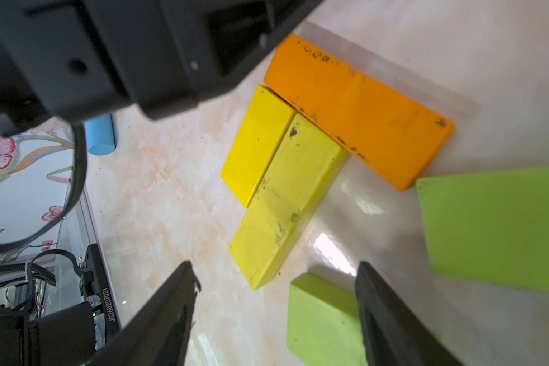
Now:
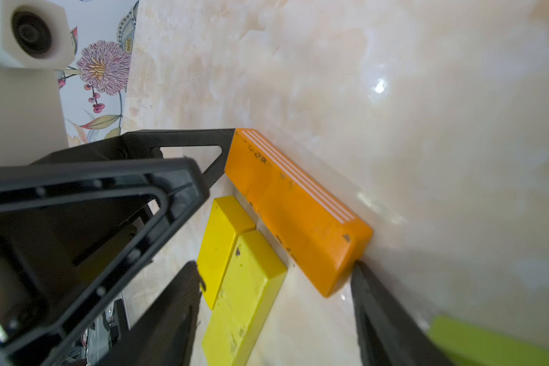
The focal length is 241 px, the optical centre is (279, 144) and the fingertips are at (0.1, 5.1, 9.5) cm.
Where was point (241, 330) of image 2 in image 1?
[293, 214]
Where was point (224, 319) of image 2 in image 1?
[266, 212]
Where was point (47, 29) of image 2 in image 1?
out of view
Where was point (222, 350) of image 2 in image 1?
[261, 245]
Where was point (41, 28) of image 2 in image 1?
out of view
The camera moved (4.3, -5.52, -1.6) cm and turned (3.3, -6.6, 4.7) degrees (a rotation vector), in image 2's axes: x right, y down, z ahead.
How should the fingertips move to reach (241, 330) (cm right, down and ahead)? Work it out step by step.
In image 1: (293, 214)
Lens distortion: small
Corrected for the turn = (293, 214) rotated by (-3.3, 6.6, -4.7) degrees = (328, 228)
Disparity in y = 228 - 330 = -102 px
Pixels from centre = 228 - 144 = 84 px
Depth = (focal length × move down - pixels from centre × move ahead) / disparity = (241 × (-5.52) - 84 × (-1.6)) / (-102) = (-1330.32 - (-134.4)) / (-102) = -1195.92 / (-102) = 11.7 cm
Right of the camera ≈ -1.9 cm
Down from the camera ≈ 8.4 cm
Offset = (right, down, depth) - fingertips = (-1.9, 8.4, 11.7) - (0.1, 5.1, 9.5) = (-2.0, 3.3, 2.2) cm
Would the fingertips close on that exact spot? no
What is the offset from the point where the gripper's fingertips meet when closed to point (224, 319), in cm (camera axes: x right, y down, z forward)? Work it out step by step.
In image 1: (266, 212)
Lens distortion: small, but non-square pixels can throw off triangulation
Depth ≈ 14.0 cm
Right of the camera ≈ -3.2 cm
Down from the camera ≈ 9.5 cm
Offset = (right, down, depth) - fingertips = (-3.2, 9.5, 14.0) - (0.1, 5.1, 9.5) = (-3.3, 4.4, 4.5) cm
Would the fingertips close on that exact spot? no
